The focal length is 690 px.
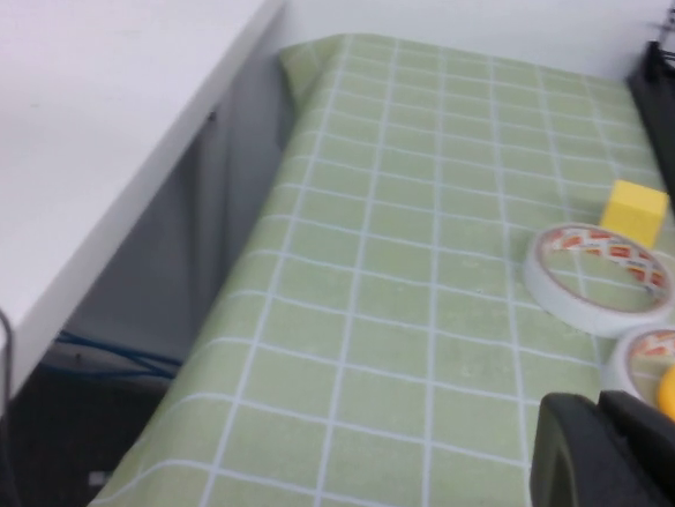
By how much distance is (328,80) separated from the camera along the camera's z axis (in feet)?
2.140

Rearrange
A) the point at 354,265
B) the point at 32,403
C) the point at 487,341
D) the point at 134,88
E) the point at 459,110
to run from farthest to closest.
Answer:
1. the point at 32,403
2. the point at 459,110
3. the point at 134,88
4. the point at 354,265
5. the point at 487,341

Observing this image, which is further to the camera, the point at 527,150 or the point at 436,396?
the point at 527,150

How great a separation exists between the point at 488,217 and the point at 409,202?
5.8 centimetres

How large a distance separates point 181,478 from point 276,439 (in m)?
0.047

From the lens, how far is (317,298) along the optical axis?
0.411m

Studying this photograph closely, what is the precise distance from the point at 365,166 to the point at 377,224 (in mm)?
74

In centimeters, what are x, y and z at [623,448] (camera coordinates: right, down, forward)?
(3.7, 2.5, 9.1)

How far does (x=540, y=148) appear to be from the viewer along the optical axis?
0.596 m

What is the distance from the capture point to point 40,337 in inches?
14.62

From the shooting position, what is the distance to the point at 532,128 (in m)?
0.623

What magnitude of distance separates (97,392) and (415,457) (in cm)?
96.4

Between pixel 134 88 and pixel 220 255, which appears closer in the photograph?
pixel 134 88

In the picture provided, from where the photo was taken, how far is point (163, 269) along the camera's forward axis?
3.085 feet

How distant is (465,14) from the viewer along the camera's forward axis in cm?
73.7

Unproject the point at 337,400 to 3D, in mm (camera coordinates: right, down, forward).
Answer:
(0, 75, 353)

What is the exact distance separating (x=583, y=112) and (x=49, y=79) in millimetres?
472

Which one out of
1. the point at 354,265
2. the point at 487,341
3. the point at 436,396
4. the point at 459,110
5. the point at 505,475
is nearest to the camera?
the point at 505,475

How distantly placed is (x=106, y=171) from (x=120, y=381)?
2.333 ft

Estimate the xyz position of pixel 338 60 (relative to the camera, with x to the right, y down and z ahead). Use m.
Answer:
(0.001, -0.188, 0.687)

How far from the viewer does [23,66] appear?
1.894 feet

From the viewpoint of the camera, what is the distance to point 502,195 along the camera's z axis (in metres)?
0.530

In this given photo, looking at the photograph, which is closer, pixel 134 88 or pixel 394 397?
pixel 394 397
